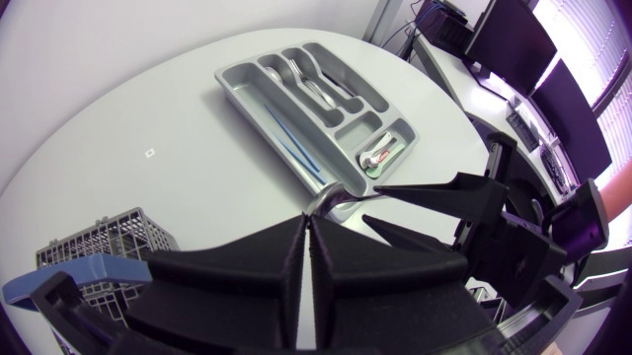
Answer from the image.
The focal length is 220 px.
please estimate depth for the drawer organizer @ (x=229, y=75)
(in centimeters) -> 40.9 cm.
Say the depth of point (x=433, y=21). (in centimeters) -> 84.5 cm.
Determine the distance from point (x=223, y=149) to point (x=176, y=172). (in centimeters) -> 9.3 cm.
